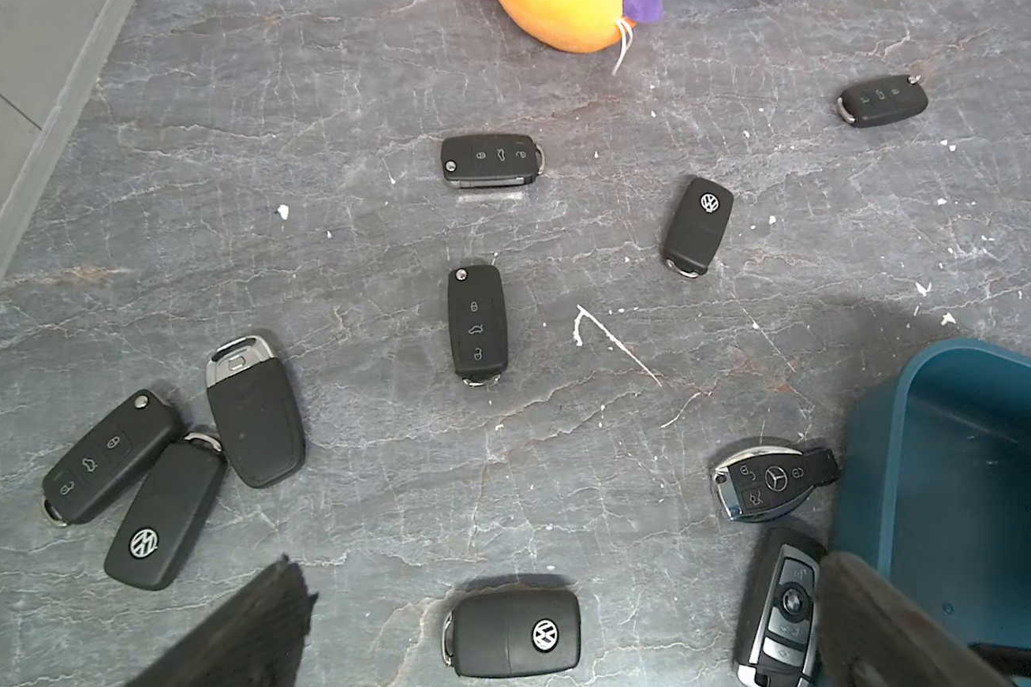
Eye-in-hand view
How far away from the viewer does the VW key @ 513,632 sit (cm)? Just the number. 26.2
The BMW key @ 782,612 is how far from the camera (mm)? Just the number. 274
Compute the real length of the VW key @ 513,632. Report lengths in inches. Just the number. 2.7
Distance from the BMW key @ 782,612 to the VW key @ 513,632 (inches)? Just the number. 5.5
